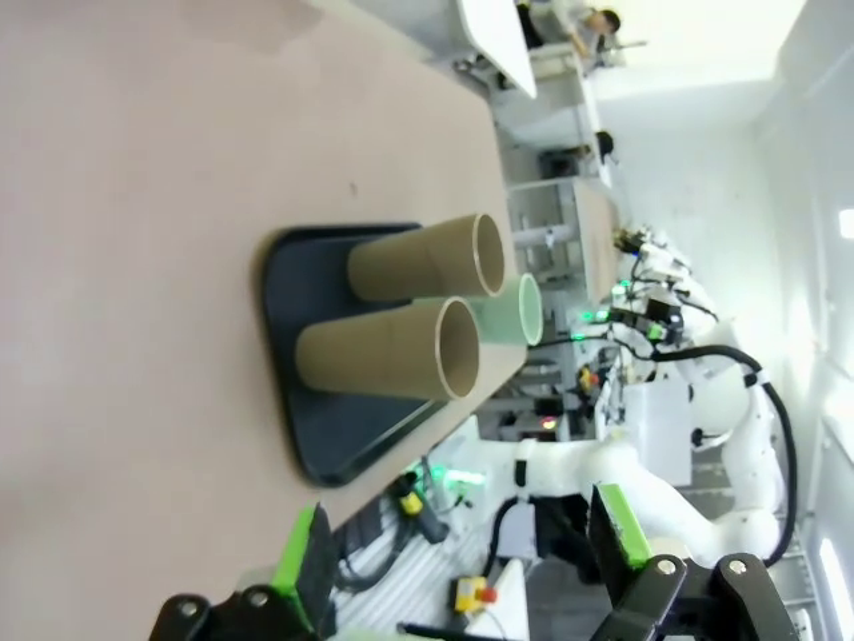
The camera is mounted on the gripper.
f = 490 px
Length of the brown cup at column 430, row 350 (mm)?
166 mm.
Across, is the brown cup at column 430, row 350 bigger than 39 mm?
Yes.
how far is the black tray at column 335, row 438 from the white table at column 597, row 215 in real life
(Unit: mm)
2322 mm.
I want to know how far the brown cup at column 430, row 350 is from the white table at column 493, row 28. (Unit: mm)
1156 mm.
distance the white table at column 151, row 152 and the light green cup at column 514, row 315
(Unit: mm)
411 mm.
